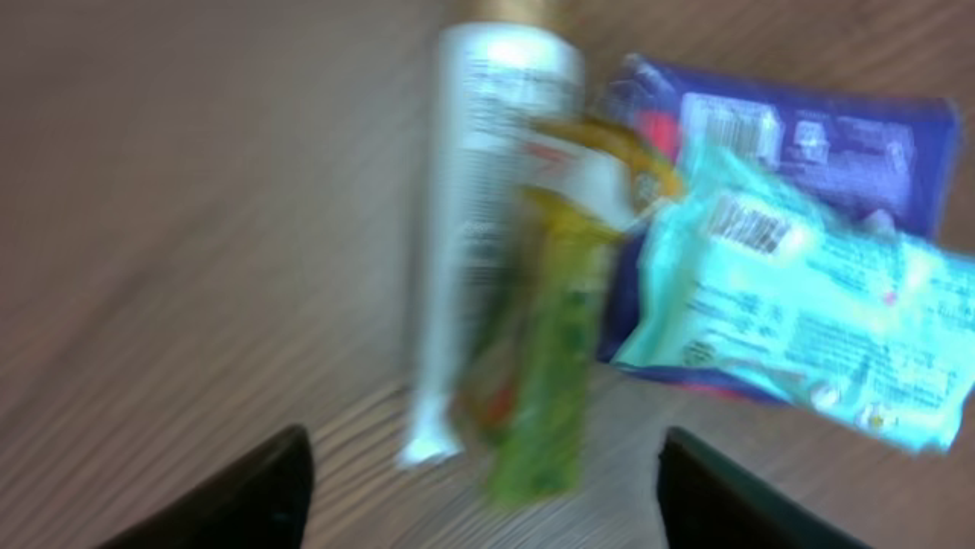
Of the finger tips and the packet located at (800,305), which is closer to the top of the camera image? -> The packet located at (800,305).
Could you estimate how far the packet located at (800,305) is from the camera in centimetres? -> 17.2cm.
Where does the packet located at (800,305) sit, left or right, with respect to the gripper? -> Right.
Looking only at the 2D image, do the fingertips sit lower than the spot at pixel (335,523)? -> No.
